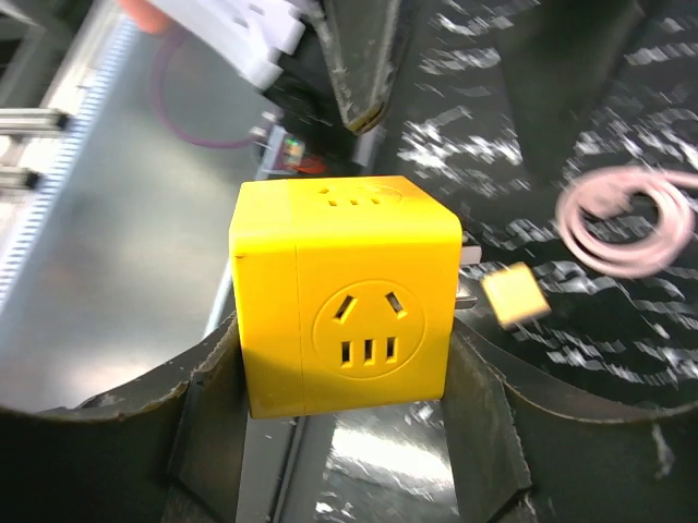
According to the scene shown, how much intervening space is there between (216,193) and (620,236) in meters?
0.449

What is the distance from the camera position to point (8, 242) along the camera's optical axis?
0.619m

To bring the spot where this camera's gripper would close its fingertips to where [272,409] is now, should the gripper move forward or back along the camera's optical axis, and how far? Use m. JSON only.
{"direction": "back", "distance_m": 0.029}

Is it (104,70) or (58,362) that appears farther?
(104,70)

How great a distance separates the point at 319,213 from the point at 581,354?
33.6cm

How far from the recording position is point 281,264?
0.102 m

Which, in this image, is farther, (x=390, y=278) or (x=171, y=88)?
(x=171, y=88)

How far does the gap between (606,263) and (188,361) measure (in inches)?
15.14

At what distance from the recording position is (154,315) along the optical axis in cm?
50.0

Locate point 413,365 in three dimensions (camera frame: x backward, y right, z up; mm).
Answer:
(-122, 17, -28)

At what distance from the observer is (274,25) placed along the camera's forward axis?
0.362 meters

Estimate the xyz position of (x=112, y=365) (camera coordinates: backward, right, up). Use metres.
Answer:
(-0.492, -0.279, -0.116)

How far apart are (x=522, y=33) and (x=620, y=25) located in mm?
38

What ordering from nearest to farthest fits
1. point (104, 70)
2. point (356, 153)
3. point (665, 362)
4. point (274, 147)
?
point (665, 362)
point (356, 153)
point (274, 147)
point (104, 70)

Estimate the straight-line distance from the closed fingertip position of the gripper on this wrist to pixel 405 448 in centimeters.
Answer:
27.3

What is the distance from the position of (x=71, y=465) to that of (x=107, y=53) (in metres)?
0.861

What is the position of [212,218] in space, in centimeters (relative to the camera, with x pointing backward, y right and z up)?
(-52.6, -17.4, 5.9)

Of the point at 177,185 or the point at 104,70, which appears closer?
the point at 177,185

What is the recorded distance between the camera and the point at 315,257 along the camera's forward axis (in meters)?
0.103

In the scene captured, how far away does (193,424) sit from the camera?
0.279 ft

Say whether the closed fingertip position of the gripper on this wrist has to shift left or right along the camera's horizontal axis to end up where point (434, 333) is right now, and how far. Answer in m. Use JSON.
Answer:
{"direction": "right", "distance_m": 0.024}

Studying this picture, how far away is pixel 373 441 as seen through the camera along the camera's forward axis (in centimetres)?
38.7

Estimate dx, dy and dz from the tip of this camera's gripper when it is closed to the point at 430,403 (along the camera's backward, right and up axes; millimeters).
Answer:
(-235, 71, -105)

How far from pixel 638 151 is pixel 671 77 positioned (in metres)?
0.092

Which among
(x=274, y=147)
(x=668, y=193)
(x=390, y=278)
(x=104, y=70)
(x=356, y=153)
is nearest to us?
(x=390, y=278)

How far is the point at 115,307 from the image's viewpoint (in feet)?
1.711

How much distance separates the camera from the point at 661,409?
0.334m
